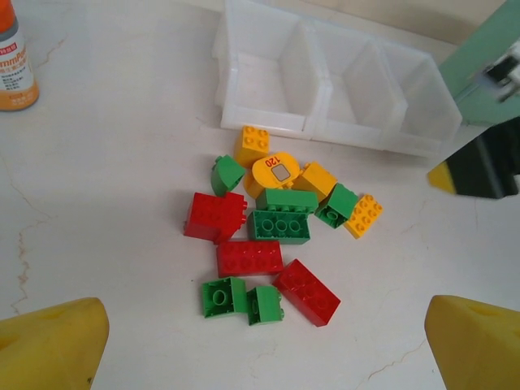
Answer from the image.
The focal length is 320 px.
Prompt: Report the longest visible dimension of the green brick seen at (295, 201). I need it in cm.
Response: The estimate for the length of the green brick seen at (295, 201) is 7 centimeters.

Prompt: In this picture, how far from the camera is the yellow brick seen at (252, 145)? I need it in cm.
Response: The yellow brick seen at (252, 145) has a depth from the camera of 36 centimeters.

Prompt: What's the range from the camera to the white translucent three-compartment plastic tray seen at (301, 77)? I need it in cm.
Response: The estimated depth of the white translucent three-compartment plastic tray seen at (301, 77) from the camera is 43 centimeters.

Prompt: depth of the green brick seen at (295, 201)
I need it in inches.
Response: The camera sees the green brick seen at (295, 201) at a depth of 14 inches.

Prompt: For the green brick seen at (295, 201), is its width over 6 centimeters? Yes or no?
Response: No

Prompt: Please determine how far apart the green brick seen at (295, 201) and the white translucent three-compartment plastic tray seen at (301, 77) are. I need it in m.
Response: Going straight from the green brick seen at (295, 201) to the white translucent three-compartment plastic tray seen at (301, 77) covers 0.18 meters.

